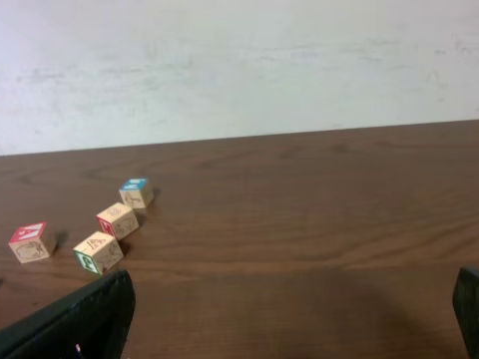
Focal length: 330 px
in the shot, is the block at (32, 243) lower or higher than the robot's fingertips Higher
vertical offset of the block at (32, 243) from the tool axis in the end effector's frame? 13.9 cm down
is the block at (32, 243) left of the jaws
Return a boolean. True
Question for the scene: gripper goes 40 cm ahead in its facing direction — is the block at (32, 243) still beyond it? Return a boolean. False
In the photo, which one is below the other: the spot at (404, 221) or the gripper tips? The gripper tips
